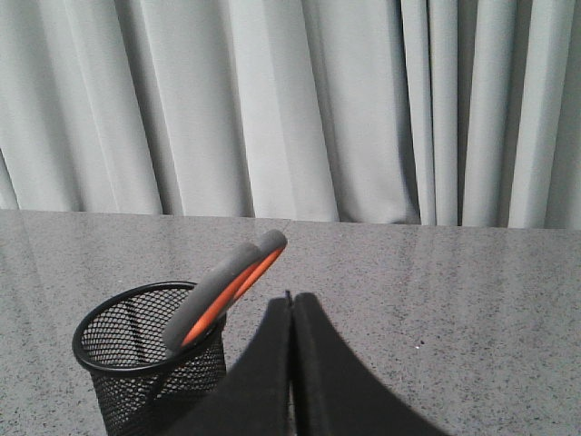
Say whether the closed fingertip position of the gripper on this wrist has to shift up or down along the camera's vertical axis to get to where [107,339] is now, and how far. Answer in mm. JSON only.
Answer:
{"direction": "down", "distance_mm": 53}

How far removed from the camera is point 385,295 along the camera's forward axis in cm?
45.3

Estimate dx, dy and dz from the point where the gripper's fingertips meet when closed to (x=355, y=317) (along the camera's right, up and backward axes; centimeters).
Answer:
(5.8, -7.1, -30.4)

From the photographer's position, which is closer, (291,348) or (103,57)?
(291,348)

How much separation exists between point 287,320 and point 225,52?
1.950 feet

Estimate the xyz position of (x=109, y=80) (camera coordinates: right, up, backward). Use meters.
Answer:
(-0.264, 0.183, -0.642)

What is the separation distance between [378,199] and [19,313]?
0.469 meters

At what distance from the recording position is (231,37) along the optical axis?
61.3 cm

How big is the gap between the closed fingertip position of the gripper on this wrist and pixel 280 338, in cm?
2.9

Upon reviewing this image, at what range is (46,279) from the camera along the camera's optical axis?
52.8 centimetres

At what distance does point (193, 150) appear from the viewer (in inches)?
26.13

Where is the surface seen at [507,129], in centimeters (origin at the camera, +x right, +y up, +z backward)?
(28.1, 10.4, -58.9)

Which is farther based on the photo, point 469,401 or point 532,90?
point 532,90

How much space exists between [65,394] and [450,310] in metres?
0.337

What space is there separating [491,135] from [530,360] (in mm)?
325

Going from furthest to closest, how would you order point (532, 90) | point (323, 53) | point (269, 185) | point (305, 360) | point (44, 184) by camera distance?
1. point (44, 184)
2. point (269, 185)
3. point (323, 53)
4. point (532, 90)
5. point (305, 360)

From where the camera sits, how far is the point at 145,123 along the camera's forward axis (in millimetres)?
688

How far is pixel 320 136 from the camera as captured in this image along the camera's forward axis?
2.052 ft

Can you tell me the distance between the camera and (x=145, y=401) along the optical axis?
0.240 meters

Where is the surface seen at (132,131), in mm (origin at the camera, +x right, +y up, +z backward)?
(-243, 116, -673)

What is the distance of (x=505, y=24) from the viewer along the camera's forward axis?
1.769ft

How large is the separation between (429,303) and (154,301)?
26.2 centimetres

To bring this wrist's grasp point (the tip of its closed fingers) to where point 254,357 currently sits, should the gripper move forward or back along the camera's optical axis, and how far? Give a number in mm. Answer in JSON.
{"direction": "back", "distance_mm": 35}

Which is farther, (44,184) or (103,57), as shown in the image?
(44,184)

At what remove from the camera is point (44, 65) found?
69.9cm

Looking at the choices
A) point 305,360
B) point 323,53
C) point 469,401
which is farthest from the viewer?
point 323,53

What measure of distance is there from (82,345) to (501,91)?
0.544 m
